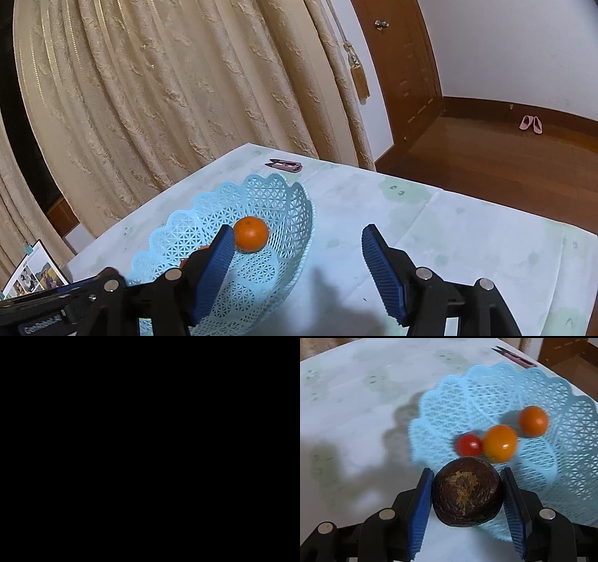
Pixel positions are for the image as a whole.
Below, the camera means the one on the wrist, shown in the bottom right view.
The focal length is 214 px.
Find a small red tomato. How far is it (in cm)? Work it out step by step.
Location: (469, 444)
Opposite edges: (453, 444), (482, 444)
Apparent size = 482 − 453 = 29 px
Physical size ≈ 3.0 cm
Distance from the camera = focal length × physical size / apparent size = 214 × 3.0 / 29 = 22.1 cm
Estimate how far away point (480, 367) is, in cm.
26.0
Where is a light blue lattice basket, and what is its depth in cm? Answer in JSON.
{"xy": [580, 468], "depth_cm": 20.9}
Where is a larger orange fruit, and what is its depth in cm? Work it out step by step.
Location: (500, 447)
Opposite edges: (484, 435), (515, 451)
Apparent size = √((515 − 484)² + (451 − 435)²) = 35 px
Physical size ≈ 3.6 cm
Distance from the camera = focal length × physical size / apparent size = 214 × 3.6 / 35 = 22.0 cm
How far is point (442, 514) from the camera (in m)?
0.11
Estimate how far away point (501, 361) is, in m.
0.38
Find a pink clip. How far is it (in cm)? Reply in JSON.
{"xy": [518, 357], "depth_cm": 38.9}
